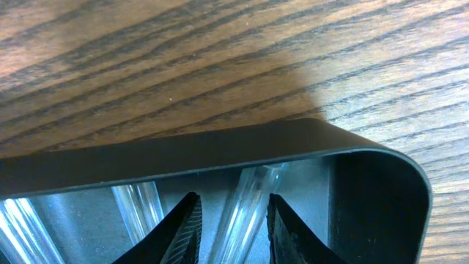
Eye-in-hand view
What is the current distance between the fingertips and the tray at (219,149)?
Roughly 36 mm.

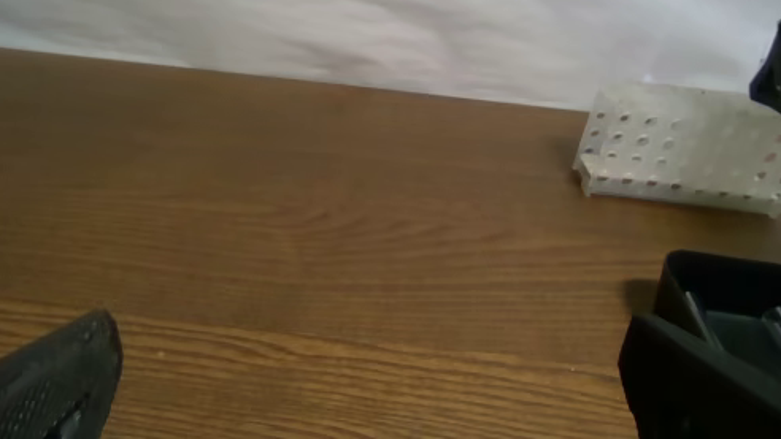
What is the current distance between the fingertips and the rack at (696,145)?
Roughly 450 mm.

